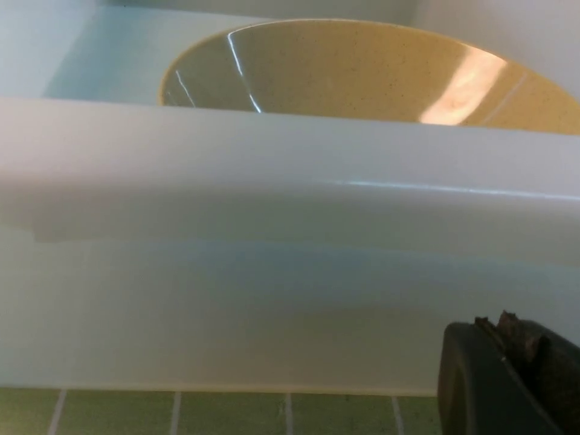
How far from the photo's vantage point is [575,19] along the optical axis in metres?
0.324

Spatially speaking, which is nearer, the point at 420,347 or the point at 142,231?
the point at 142,231

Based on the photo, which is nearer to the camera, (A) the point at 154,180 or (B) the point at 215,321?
(A) the point at 154,180

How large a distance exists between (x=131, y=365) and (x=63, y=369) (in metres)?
0.028

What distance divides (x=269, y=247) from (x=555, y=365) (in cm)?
8.4

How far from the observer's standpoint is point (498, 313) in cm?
19.5

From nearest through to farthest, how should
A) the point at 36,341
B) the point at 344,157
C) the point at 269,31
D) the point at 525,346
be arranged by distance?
the point at 525,346
the point at 344,157
the point at 36,341
the point at 269,31

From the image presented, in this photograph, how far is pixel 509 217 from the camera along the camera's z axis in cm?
15.2

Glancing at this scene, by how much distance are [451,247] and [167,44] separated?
0.446 meters

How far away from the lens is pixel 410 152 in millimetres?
146

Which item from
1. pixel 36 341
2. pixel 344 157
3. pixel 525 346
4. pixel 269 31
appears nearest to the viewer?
pixel 525 346

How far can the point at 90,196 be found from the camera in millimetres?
140

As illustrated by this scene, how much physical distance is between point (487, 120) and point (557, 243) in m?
0.182

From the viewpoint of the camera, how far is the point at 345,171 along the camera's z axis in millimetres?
141

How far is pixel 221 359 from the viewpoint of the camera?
0.704 feet

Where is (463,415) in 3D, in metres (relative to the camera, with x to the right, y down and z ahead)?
(0.031, 0.035, 0.098)

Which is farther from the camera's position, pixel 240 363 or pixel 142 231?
pixel 240 363

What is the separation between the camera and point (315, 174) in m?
0.140

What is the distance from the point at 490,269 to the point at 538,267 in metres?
0.014

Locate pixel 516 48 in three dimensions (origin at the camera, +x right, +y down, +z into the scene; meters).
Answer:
(0.157, -0.118, 0.384)

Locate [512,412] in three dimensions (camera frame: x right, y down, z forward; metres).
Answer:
(0.034, 0.030, 0.084)

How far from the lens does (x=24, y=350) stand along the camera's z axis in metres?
0.204

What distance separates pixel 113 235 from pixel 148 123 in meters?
0.034
